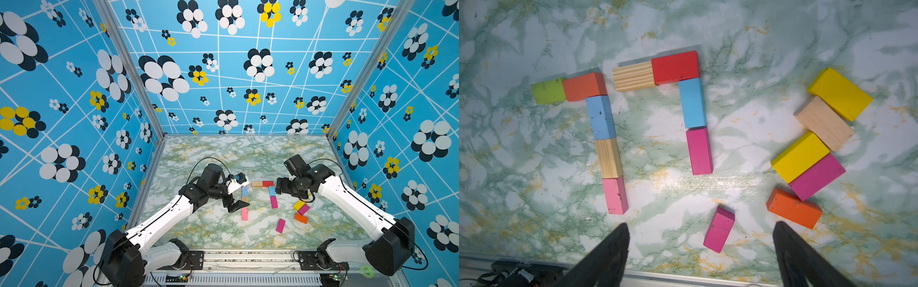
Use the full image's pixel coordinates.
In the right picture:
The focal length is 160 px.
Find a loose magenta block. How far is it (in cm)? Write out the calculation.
Pixel: (718, 229)
Edge pixels: (710, 224), (729, 232)
Apparent size = √((729 - 710)² + (232 - 224)²) = 21 px
True size ≈ 3.0 cm
Distance from the camera = focal length × true size / apparent size = 160 × 3.0 / 21 = 22.9 cm
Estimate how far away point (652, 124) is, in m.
0.241
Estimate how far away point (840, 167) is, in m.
0.194
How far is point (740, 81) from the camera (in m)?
0.208
